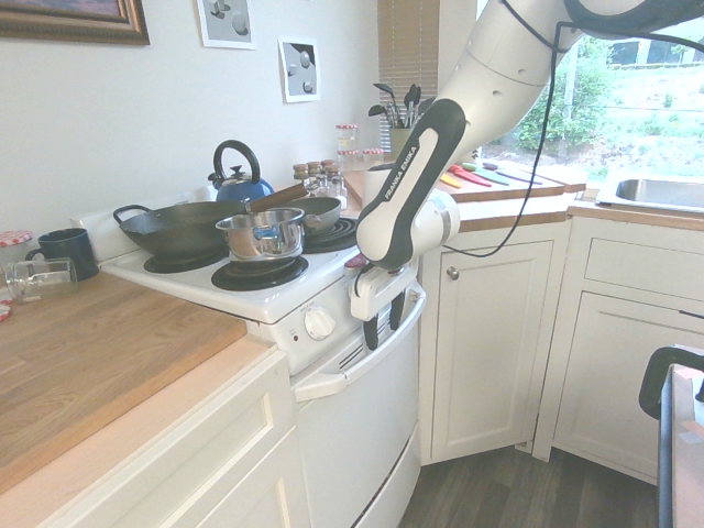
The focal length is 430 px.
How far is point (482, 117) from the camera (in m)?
0.52
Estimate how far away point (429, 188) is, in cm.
56.6
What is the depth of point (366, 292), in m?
0.74
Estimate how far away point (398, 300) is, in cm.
87.6
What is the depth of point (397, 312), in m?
0.89
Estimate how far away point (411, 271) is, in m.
0.88
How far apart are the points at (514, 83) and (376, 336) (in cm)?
49.0
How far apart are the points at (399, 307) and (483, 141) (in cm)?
42.1
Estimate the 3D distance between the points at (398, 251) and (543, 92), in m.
0.27
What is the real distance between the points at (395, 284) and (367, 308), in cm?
9.9
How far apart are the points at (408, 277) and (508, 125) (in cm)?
39.1
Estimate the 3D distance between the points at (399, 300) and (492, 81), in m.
0.47
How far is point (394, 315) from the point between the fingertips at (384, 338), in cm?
5.2
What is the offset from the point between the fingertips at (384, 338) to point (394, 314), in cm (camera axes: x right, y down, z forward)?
2.1, -4.7, 1.5
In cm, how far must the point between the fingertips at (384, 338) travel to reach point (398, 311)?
6.1
